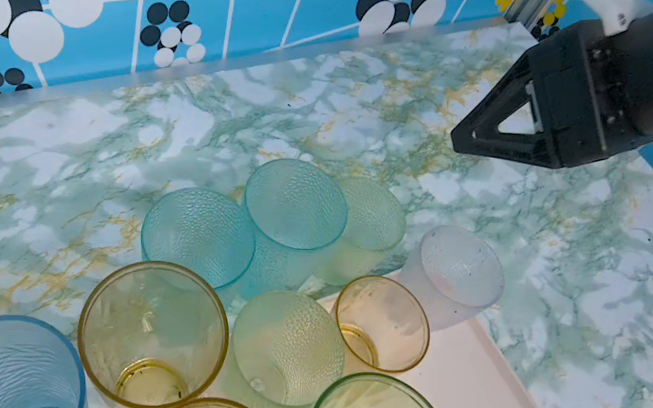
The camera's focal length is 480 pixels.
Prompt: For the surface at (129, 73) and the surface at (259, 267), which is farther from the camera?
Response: The surface at (129, 73) is farther.

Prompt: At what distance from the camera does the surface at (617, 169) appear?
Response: It's roughly 70.7 cm from the lens.

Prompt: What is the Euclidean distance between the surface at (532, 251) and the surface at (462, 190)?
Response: Looks like 9.4 cm.

